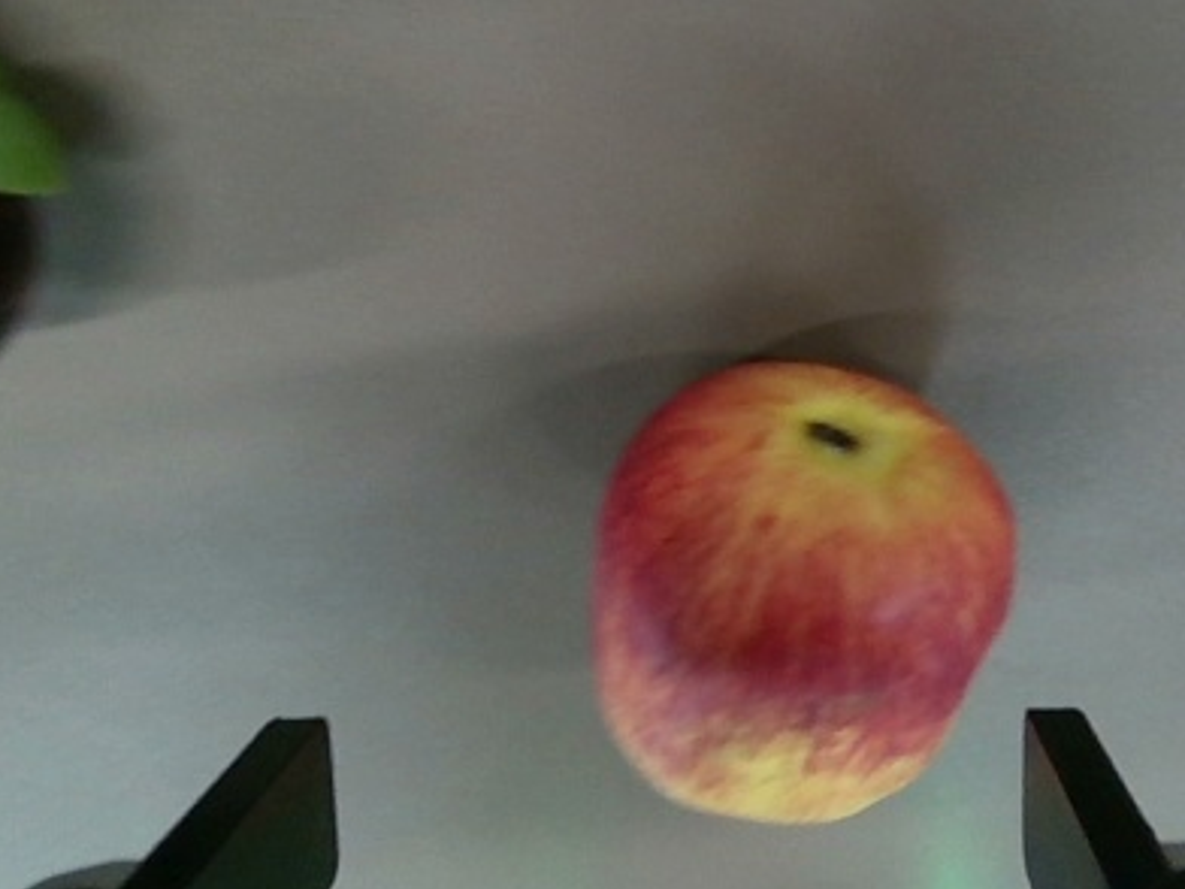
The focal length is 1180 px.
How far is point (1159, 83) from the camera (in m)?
0.178
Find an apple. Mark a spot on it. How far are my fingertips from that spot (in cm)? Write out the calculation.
Where the fingertips would meet: at (685, 740), depth: about 16.4 cm
Apple: at (805, 542), depth: about 16.7 cm
Forward = object depth - fingertip depth = 16.7 - 16.4 = 0.3 cm
Right of the fingertips: about 1.7 cm
Down from the fingertips: about -2.7 cm
Distance = sqrt(forward^2 + right^2 + down^2) = sqrt(0.3^2 + 1.7^2 + (-2.7)^2) = 3.2 cm
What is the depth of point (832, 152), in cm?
18.5
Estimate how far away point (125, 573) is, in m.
0.240
